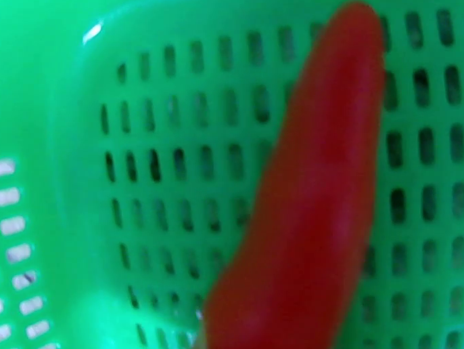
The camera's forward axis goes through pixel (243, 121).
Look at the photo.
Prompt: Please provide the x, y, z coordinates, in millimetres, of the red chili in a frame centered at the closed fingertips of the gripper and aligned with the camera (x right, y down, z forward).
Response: [6, -17, -16]

